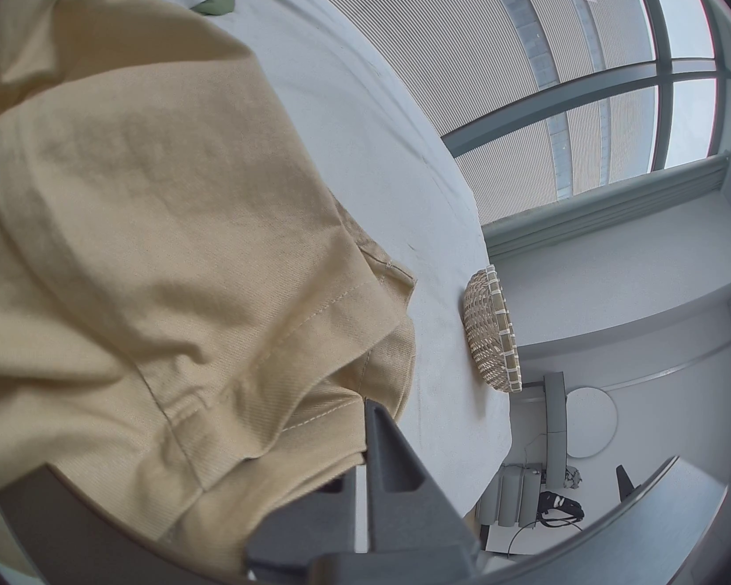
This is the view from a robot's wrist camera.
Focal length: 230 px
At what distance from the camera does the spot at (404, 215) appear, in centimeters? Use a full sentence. The camera is separated from the spot at (404, 215) by 32.5 centimeters.
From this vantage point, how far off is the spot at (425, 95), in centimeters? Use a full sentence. The distance from the camera to the spot at (425, 95) is 92.5 centimeters.
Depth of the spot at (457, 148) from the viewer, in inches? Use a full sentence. The range from the camera to the spot at (457, 148) is 42.9 inches.
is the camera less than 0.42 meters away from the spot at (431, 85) No.
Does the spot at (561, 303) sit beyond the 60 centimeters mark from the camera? Yes.
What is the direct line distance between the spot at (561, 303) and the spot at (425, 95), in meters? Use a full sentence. From the spot at (561, 303) to the spot at (425, 95) it is 1.675 meters.
